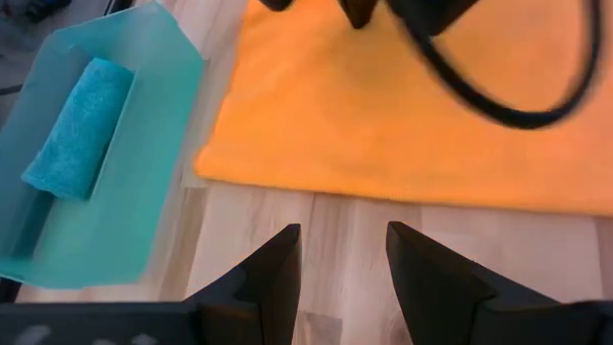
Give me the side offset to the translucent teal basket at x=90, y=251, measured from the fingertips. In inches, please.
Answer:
6.7 inches left.
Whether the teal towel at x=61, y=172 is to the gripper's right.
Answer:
No.
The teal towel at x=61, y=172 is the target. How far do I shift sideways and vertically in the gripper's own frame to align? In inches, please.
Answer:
10.4 inches left; 1.9 inches down.
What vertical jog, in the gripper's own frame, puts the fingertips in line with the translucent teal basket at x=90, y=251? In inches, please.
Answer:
2.9 inches down.
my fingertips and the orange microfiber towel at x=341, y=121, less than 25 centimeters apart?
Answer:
Yes.
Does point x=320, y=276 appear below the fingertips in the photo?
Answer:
Yes.
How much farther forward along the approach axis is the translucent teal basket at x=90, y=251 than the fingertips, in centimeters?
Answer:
About 10.6 centimeters.
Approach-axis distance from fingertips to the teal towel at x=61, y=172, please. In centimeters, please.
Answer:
About 21.3 centimeters.
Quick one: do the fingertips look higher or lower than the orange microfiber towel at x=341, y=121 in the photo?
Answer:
Lower.
